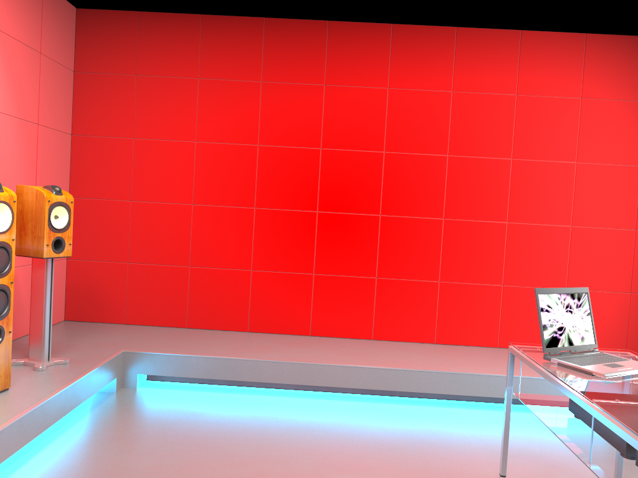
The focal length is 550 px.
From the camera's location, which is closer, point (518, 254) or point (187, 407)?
point (187, 407)

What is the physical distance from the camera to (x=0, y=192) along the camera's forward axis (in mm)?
2667

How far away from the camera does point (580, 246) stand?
4.34 metres

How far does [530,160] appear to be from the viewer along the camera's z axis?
433 centimetres

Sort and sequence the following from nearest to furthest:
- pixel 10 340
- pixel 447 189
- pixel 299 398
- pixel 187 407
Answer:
pixel 10 340 < pixel 187 407 < pixel 299 398 < pixel 447 189

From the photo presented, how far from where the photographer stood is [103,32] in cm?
438

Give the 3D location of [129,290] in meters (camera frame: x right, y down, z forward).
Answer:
(-1.53, 0.42, 4.46)

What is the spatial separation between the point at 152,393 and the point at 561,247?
3222 mm

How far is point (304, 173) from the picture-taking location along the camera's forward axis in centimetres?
438

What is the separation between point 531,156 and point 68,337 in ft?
12.2

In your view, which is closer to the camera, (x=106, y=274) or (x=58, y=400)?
(x=58, y=400)

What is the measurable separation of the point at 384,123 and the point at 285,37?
1.03 meters

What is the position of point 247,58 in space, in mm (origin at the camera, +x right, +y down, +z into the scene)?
(-562, -1421, 4353)

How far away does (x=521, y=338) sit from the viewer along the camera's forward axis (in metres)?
4.39

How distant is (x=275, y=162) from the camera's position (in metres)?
4.38

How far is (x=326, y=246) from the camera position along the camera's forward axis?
440 centimetres

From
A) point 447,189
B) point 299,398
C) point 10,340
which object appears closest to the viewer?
point 10,340

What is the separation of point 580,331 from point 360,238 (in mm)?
2224

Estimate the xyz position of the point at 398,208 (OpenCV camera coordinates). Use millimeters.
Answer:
(628, -244, 4370)

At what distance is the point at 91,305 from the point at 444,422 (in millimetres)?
2881

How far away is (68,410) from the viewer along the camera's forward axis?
9.57ft

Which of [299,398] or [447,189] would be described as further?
[447,189]

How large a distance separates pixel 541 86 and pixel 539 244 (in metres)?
1.23
